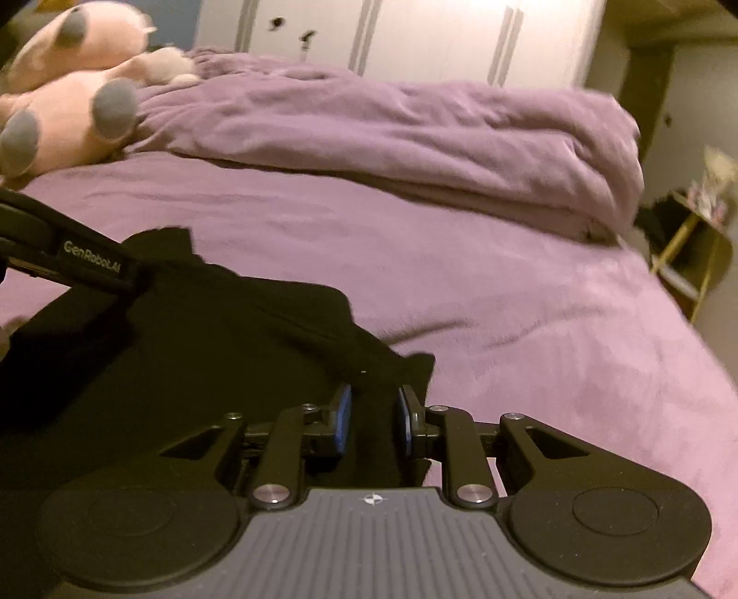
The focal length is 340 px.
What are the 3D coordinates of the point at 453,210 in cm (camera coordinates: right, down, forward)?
(11.0, -14.1, 45.3)

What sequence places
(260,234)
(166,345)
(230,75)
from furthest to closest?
(230,75) → (260,234) → (166,345)

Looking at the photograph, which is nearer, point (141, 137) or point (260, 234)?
point (260, 234)

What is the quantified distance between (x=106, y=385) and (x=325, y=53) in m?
2.12

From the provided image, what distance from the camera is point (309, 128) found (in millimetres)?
469

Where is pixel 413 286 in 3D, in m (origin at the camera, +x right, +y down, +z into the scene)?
(0.032, -0.021, 0.274)

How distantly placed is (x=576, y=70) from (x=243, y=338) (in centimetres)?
218.9

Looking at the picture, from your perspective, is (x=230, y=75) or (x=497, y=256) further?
(x=230, y=75)

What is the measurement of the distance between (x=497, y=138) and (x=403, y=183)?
0.17m

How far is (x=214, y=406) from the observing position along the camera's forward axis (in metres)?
0.13

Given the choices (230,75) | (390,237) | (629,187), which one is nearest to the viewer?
(390,237)

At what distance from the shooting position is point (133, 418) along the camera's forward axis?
0.11 metres

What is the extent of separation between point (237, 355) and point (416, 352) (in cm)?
10.8

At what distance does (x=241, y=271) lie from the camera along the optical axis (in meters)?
0.24

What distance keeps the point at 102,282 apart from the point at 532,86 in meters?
2.11

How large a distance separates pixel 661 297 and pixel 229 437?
0.60 metres

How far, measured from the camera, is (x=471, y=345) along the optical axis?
0.23 metres

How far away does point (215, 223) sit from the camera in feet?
0.98

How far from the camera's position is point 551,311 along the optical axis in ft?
0.91

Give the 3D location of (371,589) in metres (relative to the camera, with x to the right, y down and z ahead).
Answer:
(0.000, 0.038, 0.036)

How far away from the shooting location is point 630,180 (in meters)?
0.42

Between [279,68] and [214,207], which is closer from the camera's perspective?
[214,207]

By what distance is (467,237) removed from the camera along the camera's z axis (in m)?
0.38
